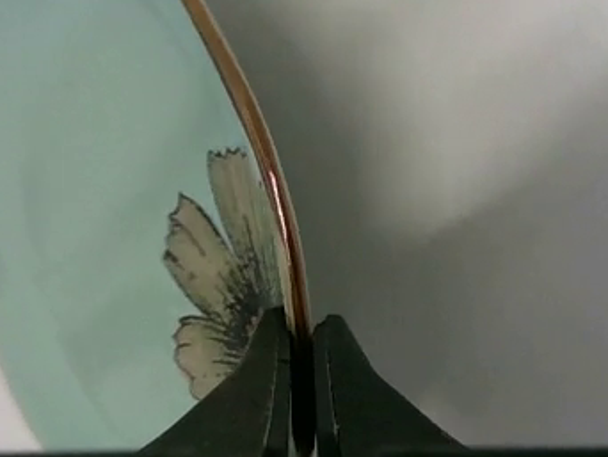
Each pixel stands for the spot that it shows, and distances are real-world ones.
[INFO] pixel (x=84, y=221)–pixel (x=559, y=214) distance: 14.3 centimeters.
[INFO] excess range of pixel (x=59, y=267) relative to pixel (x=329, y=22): 6.7 centimeters.
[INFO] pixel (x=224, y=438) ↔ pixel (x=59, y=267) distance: 17.2 centimeters.
